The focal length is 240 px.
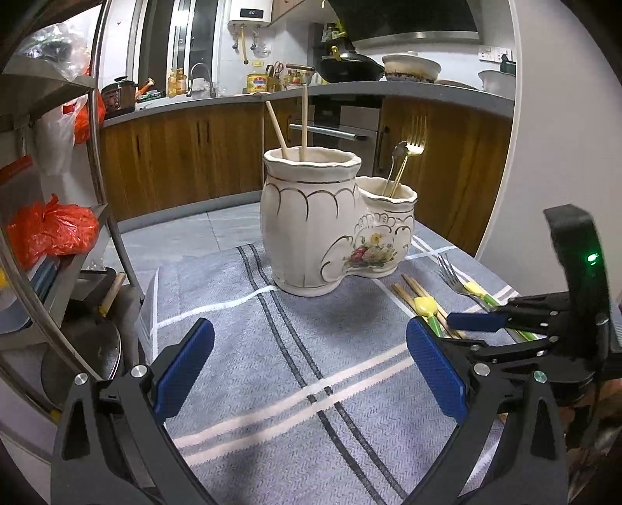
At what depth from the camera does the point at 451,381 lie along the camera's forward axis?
0.211 feet

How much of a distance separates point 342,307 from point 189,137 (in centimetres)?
148.1

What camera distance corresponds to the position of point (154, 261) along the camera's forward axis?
107.7 cm

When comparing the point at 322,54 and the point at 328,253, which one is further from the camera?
the point at 322,54

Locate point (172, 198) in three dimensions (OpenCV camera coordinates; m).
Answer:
(-0.898, -0.376, 1.372)

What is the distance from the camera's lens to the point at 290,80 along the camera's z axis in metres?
1.463

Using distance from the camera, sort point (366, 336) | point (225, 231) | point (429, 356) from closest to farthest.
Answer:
point (429, 356) → point (366, 336) → point (225, 231)

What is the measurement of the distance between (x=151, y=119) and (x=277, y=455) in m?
1.601

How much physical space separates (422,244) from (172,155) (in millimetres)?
1482

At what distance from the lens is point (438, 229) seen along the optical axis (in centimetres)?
54.8

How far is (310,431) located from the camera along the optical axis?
0.127 metres

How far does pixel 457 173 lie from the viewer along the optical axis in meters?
0.454

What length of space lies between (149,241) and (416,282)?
4.809 feet

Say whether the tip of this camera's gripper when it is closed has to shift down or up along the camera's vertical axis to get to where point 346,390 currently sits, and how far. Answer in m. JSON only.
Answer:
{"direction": "down", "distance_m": 0.065}

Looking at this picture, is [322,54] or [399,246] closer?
[399,246]

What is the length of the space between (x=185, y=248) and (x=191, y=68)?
1490mm

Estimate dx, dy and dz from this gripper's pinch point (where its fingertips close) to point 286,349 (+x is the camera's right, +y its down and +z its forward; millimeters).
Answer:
(-17, 42, 55)

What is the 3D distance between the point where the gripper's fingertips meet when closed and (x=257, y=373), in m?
0.074

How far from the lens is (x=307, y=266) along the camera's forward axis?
0.679 feet

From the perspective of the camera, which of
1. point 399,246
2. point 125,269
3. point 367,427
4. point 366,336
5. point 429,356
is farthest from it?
point 125,269

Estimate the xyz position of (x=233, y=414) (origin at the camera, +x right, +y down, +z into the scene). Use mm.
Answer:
(-51, 109, 131)

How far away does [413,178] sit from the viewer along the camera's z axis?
57.7 cm

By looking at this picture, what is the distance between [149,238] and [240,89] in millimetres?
1397

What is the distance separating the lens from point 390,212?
222mm

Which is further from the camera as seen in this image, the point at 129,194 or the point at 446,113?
the point at 129,194

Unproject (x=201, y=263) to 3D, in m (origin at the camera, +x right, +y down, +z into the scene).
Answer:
(-0.127, 0.010, 0.267)

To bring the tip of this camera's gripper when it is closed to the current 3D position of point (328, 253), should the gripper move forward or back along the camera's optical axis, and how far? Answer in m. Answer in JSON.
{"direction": "forward", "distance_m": 0.070}
